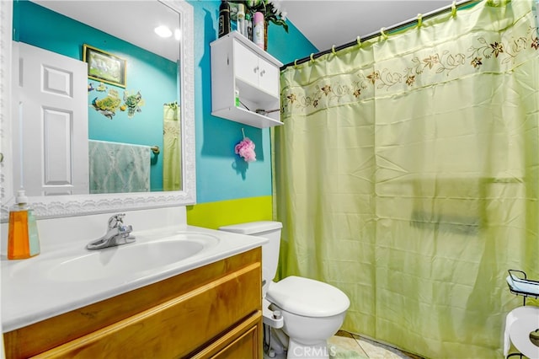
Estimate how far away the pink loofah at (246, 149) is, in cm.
153.1
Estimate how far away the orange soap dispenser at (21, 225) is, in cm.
70.8
